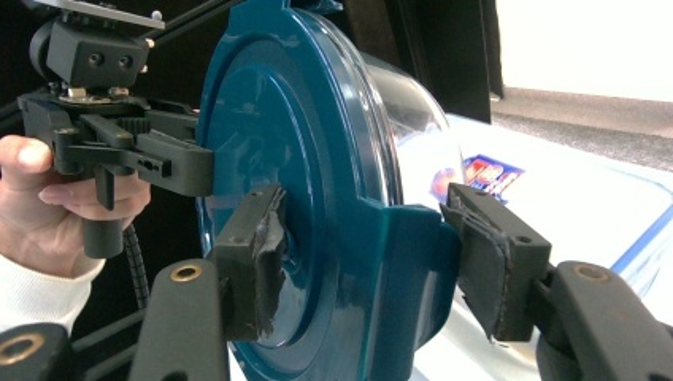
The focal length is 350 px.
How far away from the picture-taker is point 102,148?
0.527 feet

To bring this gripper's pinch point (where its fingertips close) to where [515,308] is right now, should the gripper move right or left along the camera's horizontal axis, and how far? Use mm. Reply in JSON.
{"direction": "right", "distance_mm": 29}

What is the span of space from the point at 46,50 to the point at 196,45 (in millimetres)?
983

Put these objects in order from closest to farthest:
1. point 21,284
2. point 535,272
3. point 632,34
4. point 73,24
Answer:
1. point 535,272
2. point 73,24
3. point 21,284
4. point 632,34

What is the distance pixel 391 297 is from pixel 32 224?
0.267m

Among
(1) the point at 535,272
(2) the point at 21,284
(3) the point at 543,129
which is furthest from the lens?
(3) the point at 543,129

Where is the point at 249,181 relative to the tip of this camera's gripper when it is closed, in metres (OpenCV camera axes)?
(-0.046, -0.012, 0.037)

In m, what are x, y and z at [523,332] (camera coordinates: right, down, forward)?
(0.040, 0.030, 0.073)

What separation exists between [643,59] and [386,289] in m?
1.625

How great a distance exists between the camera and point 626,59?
1240mm

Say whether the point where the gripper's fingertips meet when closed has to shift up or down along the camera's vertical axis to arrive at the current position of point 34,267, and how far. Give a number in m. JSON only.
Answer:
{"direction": "down", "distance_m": 0.050}

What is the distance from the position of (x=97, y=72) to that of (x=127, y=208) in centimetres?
8.9

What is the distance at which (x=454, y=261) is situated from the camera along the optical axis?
3.51 inches

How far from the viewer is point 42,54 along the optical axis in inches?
7.63

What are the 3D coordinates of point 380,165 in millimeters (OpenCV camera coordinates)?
(11, -6, 82)

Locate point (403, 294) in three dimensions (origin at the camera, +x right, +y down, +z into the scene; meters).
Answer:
(0.015, 0.023, 0.077)

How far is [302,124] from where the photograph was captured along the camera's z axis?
96mm

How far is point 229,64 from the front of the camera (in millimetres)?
163

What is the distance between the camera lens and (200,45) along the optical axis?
3.520 feet

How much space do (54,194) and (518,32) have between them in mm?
1780

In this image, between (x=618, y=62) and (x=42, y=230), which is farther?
(x=618, y=62)

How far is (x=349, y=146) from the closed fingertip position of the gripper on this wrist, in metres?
0.038

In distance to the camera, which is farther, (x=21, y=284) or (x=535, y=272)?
(x=21, y=284)

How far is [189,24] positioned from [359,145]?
115.9 centimetres

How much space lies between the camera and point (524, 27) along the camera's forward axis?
1.477 meters

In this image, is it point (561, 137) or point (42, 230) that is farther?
point (561, 137)

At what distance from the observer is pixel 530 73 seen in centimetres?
159.3
